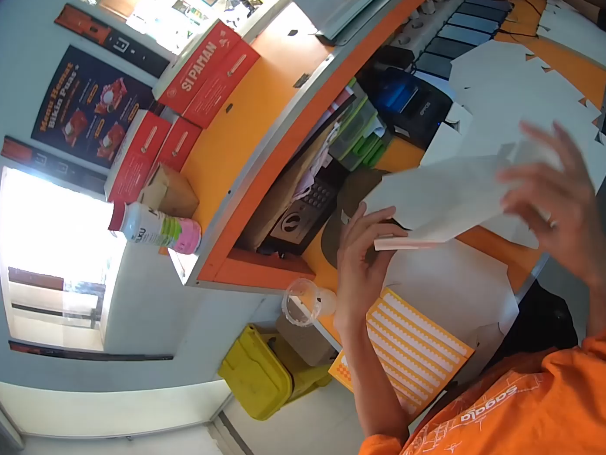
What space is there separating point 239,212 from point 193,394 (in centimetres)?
207.5

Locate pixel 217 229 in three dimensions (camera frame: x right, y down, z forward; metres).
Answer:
(-0.124, 0.003, 0.372)

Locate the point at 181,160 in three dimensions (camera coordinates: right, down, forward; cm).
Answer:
(-24.1, -13.0, 47.6)

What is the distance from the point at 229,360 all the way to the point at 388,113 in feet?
4.131

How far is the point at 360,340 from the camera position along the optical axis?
0.960 ft

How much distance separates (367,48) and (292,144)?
0.608 ft

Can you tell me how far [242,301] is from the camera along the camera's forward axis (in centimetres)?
108.9

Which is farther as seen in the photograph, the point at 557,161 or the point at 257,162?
the point at 257,162

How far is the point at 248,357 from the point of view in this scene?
1.101 metres

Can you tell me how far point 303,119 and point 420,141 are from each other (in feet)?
0.922

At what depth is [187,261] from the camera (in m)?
0.386

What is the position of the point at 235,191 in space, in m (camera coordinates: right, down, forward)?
(-0.094, -0.049, 0.360)

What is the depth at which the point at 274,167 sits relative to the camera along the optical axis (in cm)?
37.4

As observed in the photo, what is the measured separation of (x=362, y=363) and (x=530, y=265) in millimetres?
346

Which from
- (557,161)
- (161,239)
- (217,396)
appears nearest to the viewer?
(557,161)

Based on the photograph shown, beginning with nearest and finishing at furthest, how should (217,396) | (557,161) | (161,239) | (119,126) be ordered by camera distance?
1. (557,161)
2. (161,239)
3. (119,126)
4. (217,396)

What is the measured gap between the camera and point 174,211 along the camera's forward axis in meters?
0.370

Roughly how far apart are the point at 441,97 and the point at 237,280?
53.7 centimetres

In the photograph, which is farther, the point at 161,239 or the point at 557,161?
the point at 161,239

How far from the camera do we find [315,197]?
55.5 cm

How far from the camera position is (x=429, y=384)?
308mm

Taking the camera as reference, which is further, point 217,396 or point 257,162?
point 217,396

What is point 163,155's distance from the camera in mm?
440
